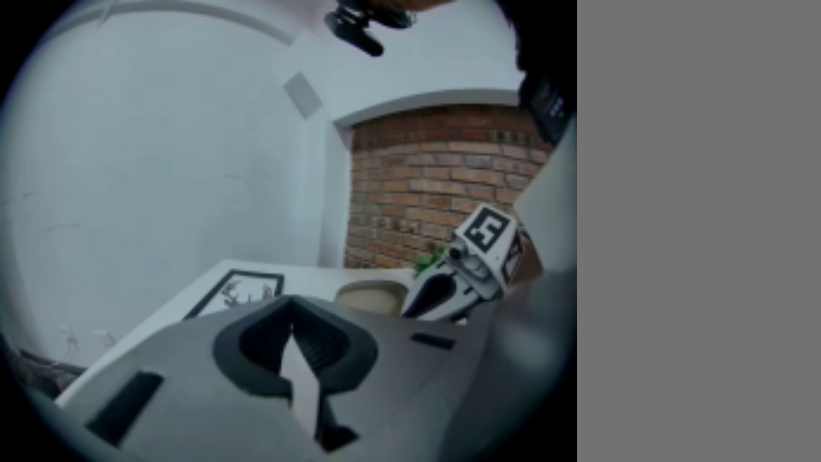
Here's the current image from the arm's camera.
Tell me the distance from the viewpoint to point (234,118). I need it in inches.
The estimated depth of point (234,118) from the camera is 18.0 inches.
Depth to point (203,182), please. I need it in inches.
Along the camera's viewing axis, point (203,182) is 17.7 inches out.
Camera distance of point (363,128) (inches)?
From the viewpoint of this photo, point (363,128) is 22.9 inches away.
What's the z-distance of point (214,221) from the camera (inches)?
Point (214,221) is at a depth of 19.5 inches.
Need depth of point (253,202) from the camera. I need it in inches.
The estimated depth of point (253,202) from the camera is 22.9 inches.
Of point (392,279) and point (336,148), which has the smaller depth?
Comparing point (392,279) with point (336,148), the nearer to the camera is point (392,279).
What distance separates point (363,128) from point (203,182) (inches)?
The estimated distance from point (203,182) to point (363,128) is 32.7 inches.
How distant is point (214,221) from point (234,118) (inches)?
The distance of point (234,118) from point (214,221) is about 17.4 inches.
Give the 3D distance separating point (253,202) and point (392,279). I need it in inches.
Between point (253,202) and point (392,279), the distance is 23.5 inches.
